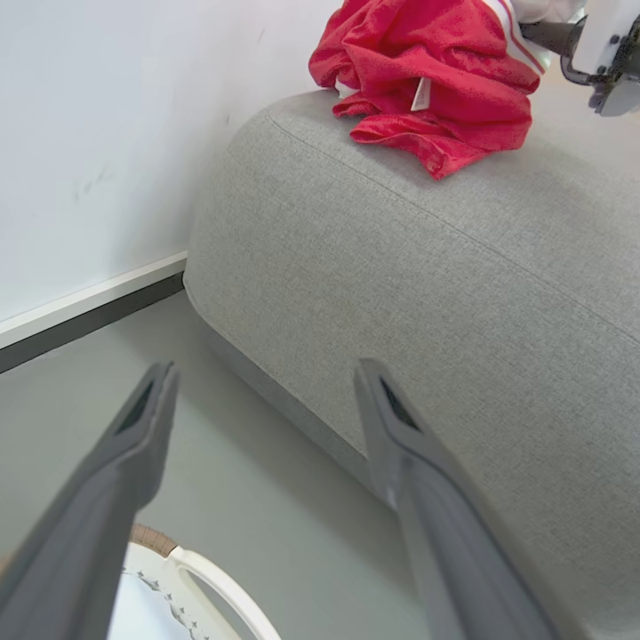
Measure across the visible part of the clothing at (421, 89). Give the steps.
True size: about 15.7 cm
Opposite edges: (346, 89), (534, 89)
Apparent size = 534 - 346 = 188 px
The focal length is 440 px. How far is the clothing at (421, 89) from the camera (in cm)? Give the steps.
Distance = focal length * true size / apparent size = 440 * 15.7 / 188 = 36.7 cm
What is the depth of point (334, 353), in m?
0.395
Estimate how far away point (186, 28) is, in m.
0.428
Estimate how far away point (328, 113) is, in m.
0.387
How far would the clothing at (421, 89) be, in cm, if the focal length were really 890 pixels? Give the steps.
Distance = focal length * true size / apparent size = 890 * 15.7 / 188 = 74.3 cm
